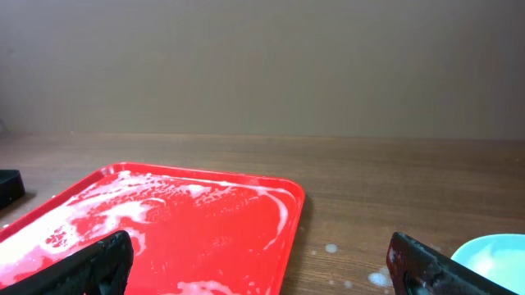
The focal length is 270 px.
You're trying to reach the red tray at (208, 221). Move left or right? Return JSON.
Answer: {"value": "left"}
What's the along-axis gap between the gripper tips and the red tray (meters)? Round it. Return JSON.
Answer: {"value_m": 0.23}
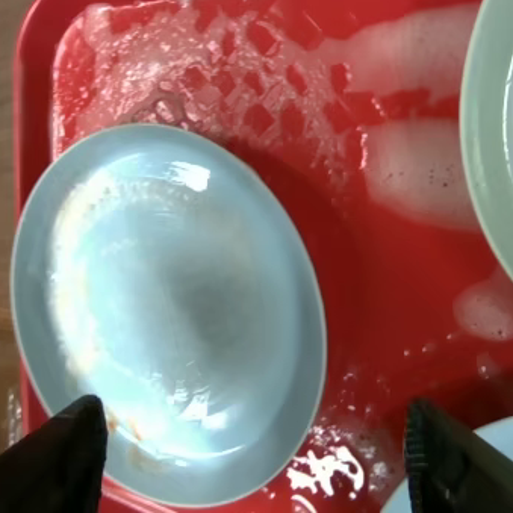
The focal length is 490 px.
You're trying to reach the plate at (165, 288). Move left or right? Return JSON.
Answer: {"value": "left"}
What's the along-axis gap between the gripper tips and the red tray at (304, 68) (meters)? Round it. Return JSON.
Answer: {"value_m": 0.14}
